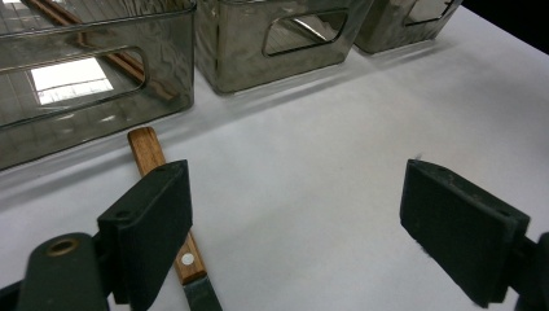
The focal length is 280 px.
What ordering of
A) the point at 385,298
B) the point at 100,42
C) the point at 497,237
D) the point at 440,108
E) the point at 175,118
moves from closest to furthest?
1. the point at 497,237
2. the point at 100,42
3. the point at 385,298
4. the point at 175,118
5. the point at 440,108

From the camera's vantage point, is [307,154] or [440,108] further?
[440,108]

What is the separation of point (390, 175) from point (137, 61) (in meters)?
0.215

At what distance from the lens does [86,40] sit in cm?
13.1

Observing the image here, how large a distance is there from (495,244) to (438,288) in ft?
0.420

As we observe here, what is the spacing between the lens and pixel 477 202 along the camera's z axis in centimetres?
6.9

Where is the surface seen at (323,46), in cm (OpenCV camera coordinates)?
(4.3, -9.7, 24.9)

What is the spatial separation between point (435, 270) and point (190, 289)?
147mm

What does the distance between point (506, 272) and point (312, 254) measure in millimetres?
109

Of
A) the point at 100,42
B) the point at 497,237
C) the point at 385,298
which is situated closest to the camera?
the point at 497,237

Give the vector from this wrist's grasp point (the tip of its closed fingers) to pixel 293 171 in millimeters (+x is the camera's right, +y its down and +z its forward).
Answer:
(4, 4, 84)

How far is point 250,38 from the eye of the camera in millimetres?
195

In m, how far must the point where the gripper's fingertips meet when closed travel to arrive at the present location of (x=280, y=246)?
0.068

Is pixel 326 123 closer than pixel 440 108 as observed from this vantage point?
Yes

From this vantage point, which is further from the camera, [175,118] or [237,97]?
[237,97]

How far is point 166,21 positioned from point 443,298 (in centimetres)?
22.2

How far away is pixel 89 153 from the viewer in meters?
0.174

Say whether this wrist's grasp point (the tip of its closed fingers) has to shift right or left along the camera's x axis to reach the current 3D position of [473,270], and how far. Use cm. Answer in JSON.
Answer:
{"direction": "right", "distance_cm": 4.1}

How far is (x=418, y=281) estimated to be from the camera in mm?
168

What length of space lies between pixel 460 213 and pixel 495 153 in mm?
241

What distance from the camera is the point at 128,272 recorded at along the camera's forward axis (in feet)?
0.211

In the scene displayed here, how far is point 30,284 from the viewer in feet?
0.164

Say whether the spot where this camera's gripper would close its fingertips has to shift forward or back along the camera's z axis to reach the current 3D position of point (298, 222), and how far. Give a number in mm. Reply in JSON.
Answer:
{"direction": "forward", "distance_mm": 62}

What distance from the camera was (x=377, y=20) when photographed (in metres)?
0.284

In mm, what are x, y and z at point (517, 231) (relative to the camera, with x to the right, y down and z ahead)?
(54, 17, 62)

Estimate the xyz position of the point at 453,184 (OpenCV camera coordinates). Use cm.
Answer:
(4.9, 0.8, 7.7)

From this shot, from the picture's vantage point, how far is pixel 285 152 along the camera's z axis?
20.7 centimetres
